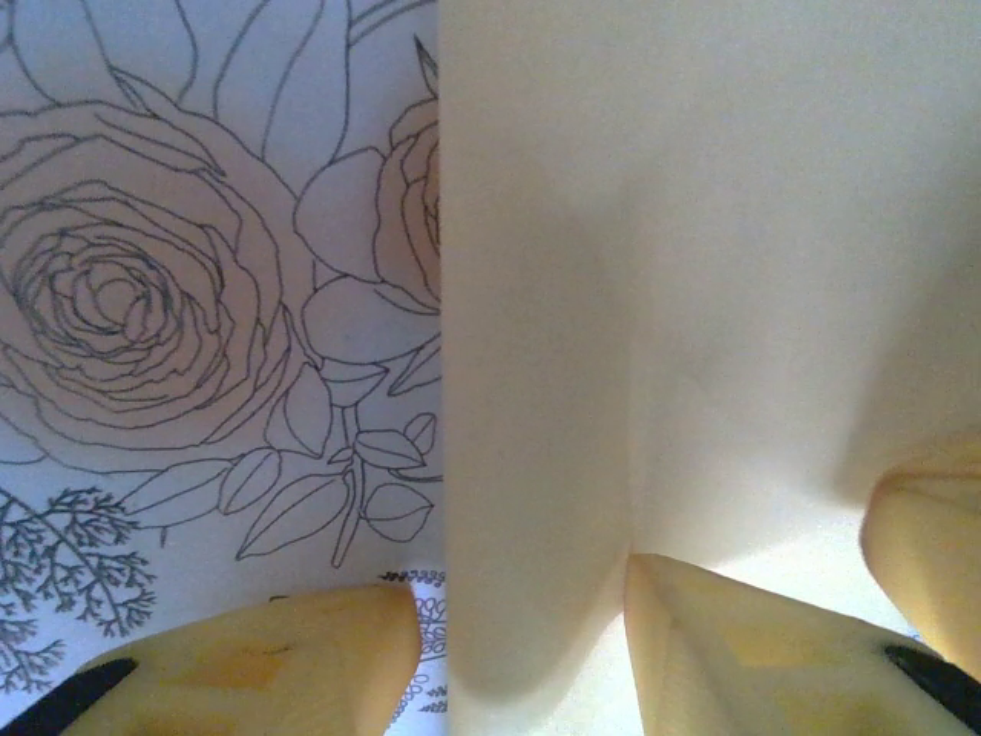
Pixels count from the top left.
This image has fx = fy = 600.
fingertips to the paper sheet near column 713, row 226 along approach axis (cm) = 0.5
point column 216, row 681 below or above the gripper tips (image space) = below
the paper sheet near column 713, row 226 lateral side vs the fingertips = right
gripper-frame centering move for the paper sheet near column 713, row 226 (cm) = right 2.5, up 5.5
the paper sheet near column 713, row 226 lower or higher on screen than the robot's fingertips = higher
